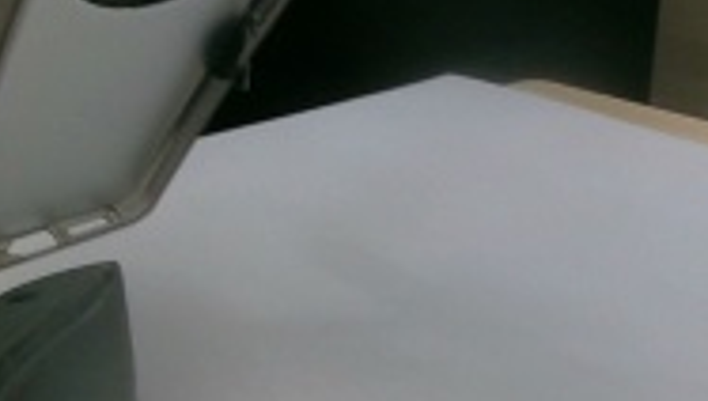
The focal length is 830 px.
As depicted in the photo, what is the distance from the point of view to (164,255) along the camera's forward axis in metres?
0.452

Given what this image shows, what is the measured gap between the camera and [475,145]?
0.568 meters

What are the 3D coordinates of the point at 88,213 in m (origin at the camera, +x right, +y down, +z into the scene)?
(-0.085, 0.005, 0.281)

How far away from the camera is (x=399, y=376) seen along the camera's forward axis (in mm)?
322

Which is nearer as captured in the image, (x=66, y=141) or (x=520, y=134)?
(x=66, y=141)

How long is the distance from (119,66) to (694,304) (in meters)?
0.257

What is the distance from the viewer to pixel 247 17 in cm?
23.1

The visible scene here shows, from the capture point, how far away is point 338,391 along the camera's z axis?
31.8 centimetres

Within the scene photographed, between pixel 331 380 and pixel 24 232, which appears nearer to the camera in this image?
pixel 24 232

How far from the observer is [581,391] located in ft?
0.981

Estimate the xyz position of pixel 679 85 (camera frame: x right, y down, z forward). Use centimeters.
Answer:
(72.3, -25.7, 175.9)

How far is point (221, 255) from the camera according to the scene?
17.48 inches

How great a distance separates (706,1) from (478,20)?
502 millimetres

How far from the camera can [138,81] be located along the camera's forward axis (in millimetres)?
228

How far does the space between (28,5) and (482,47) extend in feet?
4.812

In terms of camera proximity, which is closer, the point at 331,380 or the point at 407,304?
the point at 331,380

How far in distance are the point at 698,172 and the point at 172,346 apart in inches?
12.56

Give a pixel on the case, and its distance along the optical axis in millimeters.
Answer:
[96, 104], 225 millimeters
